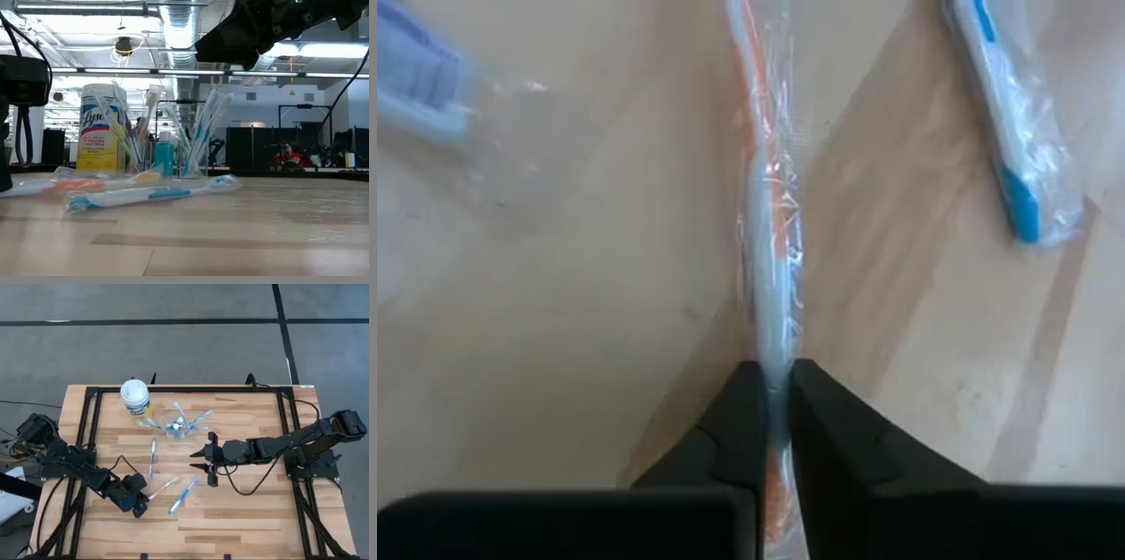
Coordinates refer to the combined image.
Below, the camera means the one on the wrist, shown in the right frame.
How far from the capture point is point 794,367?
0.328 ft

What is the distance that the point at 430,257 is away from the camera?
0.088 m

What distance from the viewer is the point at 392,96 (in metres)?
0.083

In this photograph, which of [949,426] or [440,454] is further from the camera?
[949,426]

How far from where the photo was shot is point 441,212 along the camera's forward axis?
0.294ft

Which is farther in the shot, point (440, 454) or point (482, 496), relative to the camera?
point (440, 454)

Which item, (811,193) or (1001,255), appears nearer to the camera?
(811,193)

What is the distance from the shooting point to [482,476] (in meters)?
0.087

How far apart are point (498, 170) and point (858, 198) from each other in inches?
3.31

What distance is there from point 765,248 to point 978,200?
0.250ft

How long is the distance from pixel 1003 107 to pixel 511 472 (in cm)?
16.3

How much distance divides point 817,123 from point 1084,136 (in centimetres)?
11.0

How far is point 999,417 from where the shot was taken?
143 millimetres

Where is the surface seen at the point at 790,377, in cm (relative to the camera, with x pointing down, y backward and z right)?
(1.8, -9.5, 0.7)

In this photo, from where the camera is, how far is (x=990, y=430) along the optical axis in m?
0.141

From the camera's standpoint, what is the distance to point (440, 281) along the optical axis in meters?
0.088

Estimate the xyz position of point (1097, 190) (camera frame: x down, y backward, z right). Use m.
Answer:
(-0.031, -0.176, 0.119)
